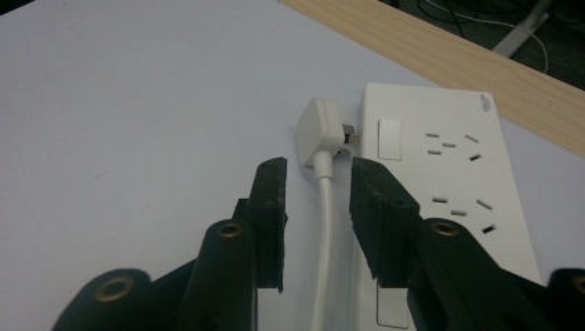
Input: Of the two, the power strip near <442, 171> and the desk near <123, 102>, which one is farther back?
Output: the desk
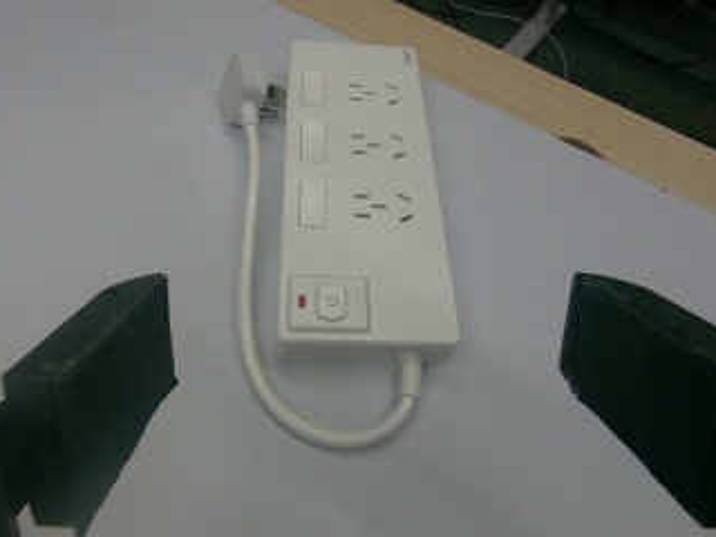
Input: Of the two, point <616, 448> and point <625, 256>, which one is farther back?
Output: point <625, 256>
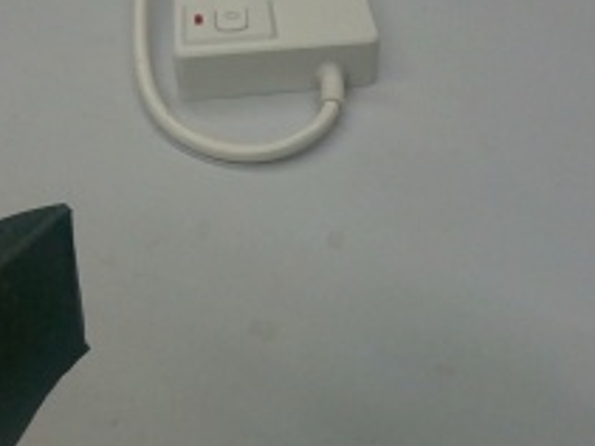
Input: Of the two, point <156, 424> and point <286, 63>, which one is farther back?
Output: point <286, 63>
